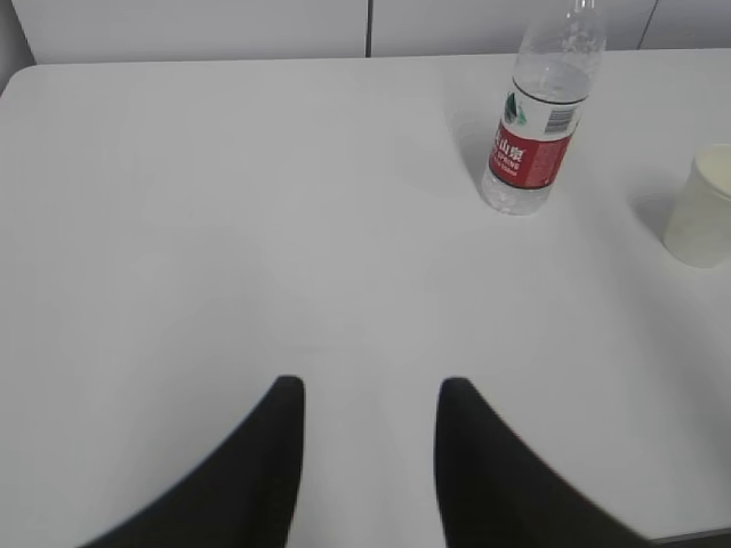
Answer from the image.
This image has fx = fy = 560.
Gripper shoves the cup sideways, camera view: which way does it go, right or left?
Right
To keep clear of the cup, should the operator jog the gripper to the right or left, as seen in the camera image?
Left
